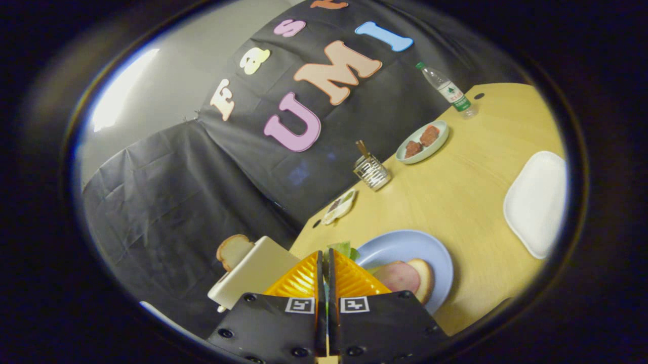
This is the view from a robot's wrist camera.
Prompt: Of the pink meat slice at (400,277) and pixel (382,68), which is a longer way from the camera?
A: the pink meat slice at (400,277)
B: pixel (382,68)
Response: B

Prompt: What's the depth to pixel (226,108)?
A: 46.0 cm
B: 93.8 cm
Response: B

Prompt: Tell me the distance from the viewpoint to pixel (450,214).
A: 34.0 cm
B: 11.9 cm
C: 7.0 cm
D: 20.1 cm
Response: D

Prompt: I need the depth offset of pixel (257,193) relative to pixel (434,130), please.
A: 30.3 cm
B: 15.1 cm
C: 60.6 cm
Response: C

